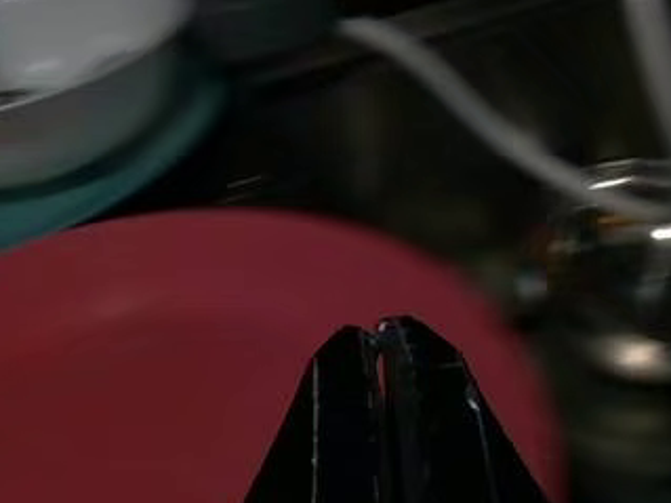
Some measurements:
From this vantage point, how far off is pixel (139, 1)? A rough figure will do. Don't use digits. Forty centimetres.
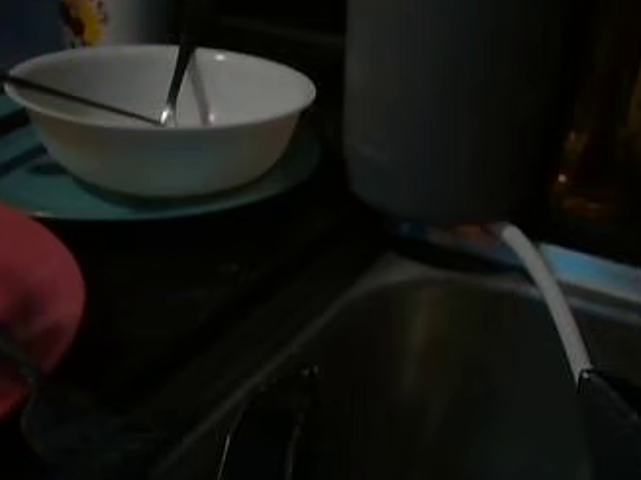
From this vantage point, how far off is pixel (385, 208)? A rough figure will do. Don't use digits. Forty-four centimetres.
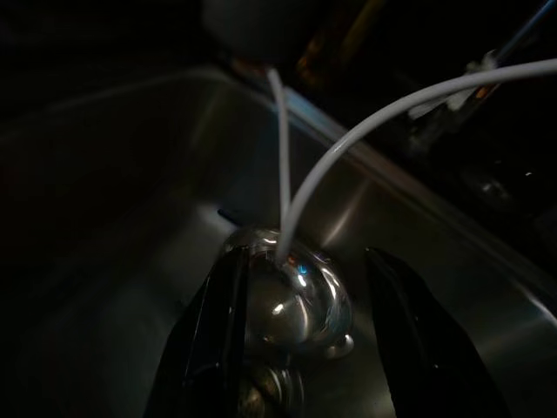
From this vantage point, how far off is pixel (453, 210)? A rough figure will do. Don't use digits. Forty-one centimetres.
